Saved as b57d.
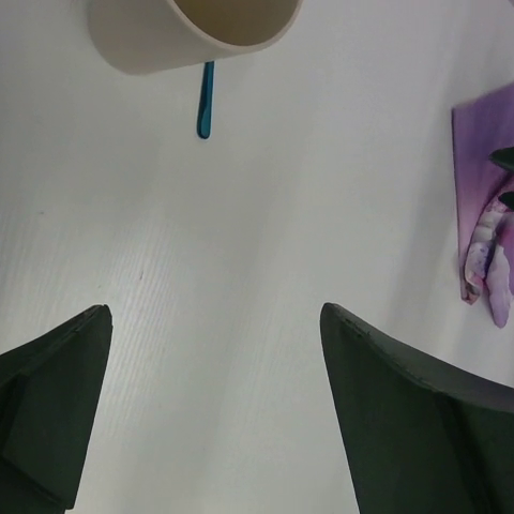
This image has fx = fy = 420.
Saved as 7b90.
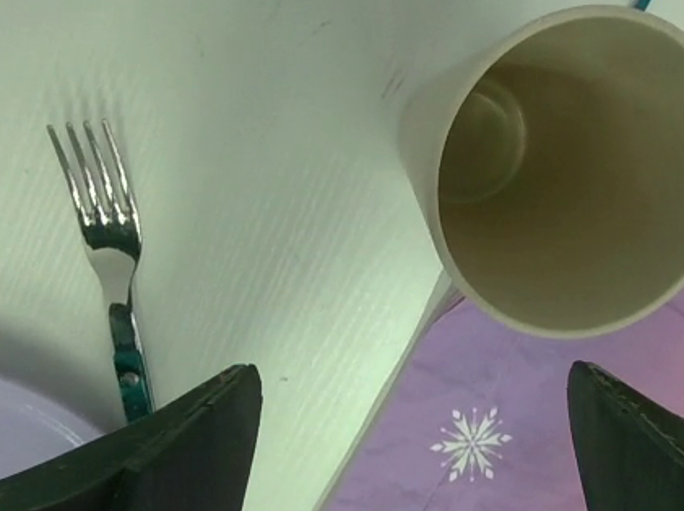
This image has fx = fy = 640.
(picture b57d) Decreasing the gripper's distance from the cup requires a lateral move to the left.
